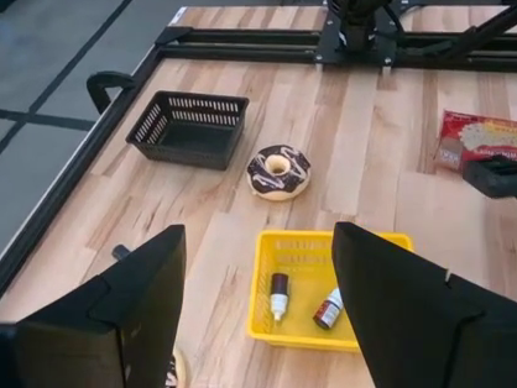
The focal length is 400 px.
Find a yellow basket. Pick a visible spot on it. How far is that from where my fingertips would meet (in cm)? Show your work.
Where the fingertips would meet: pixel (264, 239), depth ≈ 11.0 cm
Yellow basket: pixel (292, 251), depth ≈ 44.3 cm
Forward = object depth - fingertip depth = 44.3 - 11.0 = 33.3 cm
Right of the fingertips ≈ 6.2 cm
Down from the fingertips ≈ 7.2 cm
Distance = sqrt(forward^2 + right^2 + down^2) = sqrt(33.3^2 + 6.2^2 + 7.2^2) = 34.6 cm
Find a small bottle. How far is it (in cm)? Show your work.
Pixel: (278, 299)
Edges: (278, 273), (278, 320)
Size in the image = 320 - 273 = 47 px
Physical size ≈ 4.8 cm
Distance from the camera = focal length * physical size / size in the image = 400 * 4.8 / 47 = 40.9 cm
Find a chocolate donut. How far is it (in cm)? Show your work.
Pixel: (278, 167)
Edges: (246, 172), (308, 172)
Size in the image = 308 - 246 = 62 px
Physical size ≈ 7.9 cm
Distance from the camera = focal length * physical size / size in the image = 400 * 7.9 / 62 = 51.0 cm
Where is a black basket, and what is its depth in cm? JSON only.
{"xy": [191, 122], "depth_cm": 64.5}
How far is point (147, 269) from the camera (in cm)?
7.6
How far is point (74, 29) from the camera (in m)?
2.962
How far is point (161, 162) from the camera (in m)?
0.608
